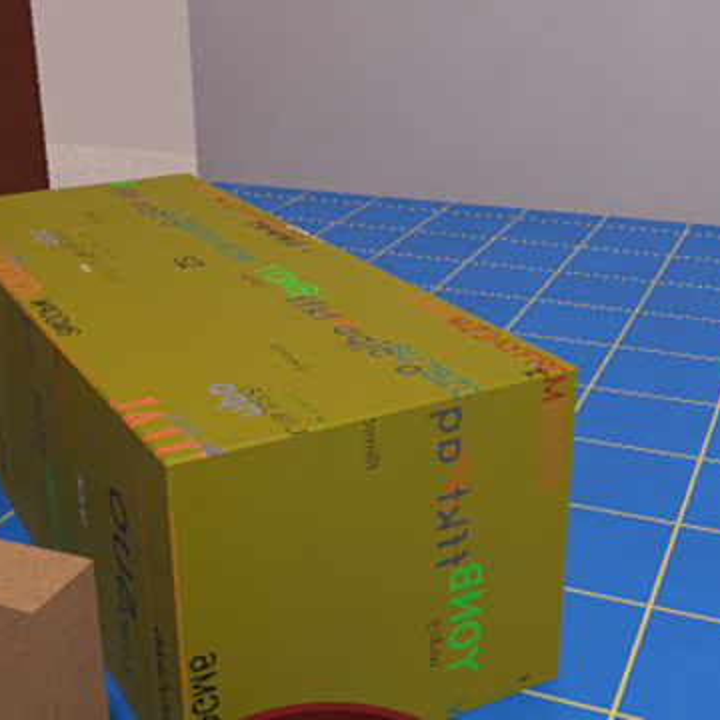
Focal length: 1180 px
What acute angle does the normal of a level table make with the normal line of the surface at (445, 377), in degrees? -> 0
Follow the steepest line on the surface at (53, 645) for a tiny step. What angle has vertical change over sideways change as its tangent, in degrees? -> 90
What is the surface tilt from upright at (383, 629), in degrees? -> 0
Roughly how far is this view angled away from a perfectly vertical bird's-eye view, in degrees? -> 69
